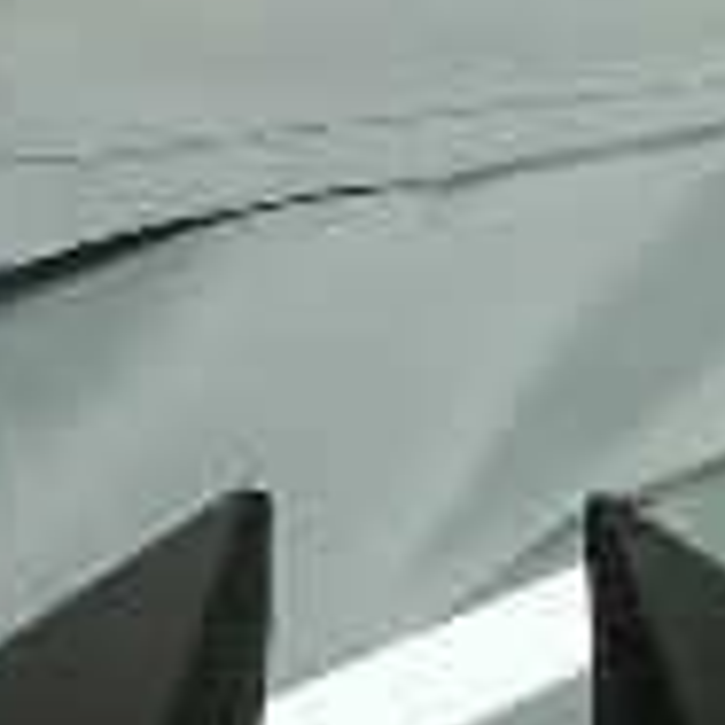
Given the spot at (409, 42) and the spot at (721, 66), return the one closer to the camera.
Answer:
the spot at (409, 42)
